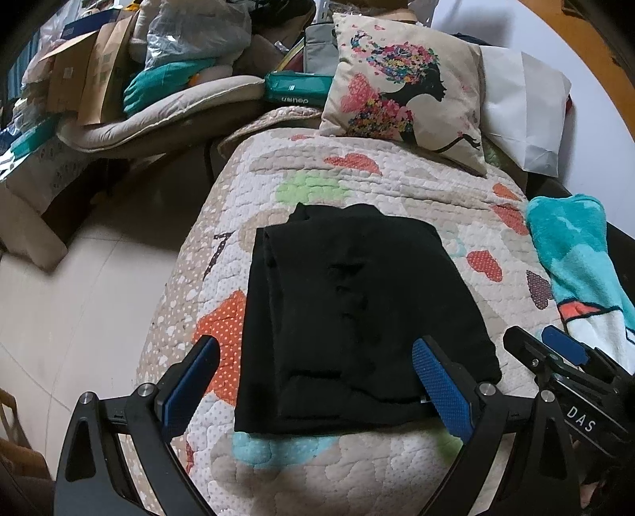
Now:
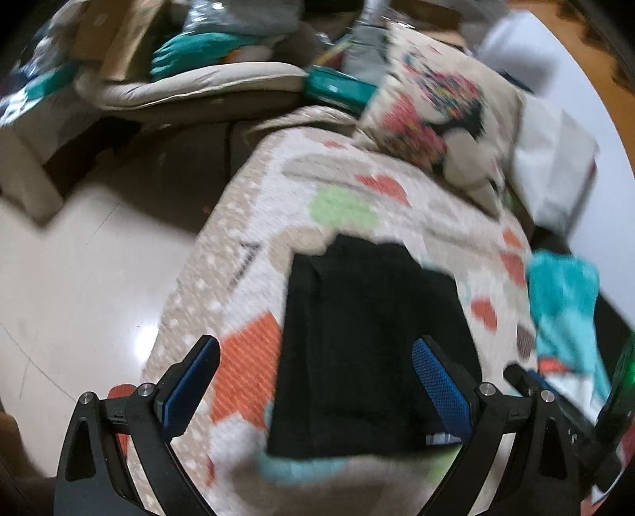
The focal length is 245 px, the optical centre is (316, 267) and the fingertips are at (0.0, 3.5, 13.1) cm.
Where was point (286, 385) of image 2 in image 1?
[252, 353]
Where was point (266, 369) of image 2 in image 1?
[237, 343]
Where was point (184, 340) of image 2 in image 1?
[168, 332]
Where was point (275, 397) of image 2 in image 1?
[242, 367]
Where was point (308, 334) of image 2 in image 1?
[269, 299]
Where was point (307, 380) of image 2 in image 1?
[271, 344]
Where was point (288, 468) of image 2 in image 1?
[266, 448]
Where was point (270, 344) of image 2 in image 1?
[240, 319]
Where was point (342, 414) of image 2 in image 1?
[319, 382]
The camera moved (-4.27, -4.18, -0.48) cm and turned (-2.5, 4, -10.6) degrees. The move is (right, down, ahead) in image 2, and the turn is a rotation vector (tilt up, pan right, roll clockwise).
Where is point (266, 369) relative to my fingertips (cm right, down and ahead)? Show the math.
In image 1: (237, 343)
Lens distortion: small
Without the rotation = (237, 343) rotated by (2.5, -4, 10.6) degrees = (207, 316)
Parallax in x = 207 − 266 = -59 px
Pixels from centre = 207 − 316 = -109 px
Depth = (focal length × move right − pixels from centre × move ahead) / parallax = (245 × (-4.27) − (-109) × (-0.48)) / (-59) = (-1046.15 − 52.32) / (-59) = -1098.47 / (-59) = 18.6 cm
Right of the camera ≈ -4.1 cm
Down from the camera ≈ 8.4 cm
From the fingertips = (right, down, depth) − fingertips = (-4.1, 8.4, 18.6) − (0.0, 3.5, 13.1) = (-4.1, 4.9, 5.5) cm
Would closing now pinch that exact spot? no
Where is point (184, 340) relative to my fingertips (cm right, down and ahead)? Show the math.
In image 1: (168, 332)
Lens distortion: too large to triangulate
Estimated depth ≈ 19.0 cm
Right of the camera ≈ -11.9 cm
Down from the camera ≈ 6.6 cm
From the fingertips = (right, down, depth) − fingertips = (-11.9, 6.6, 19.0) − (0.0, 3.5, 13.1) = (-11.9, 3.1, 5.9) cm
Would closing now pinch that exact spot? no
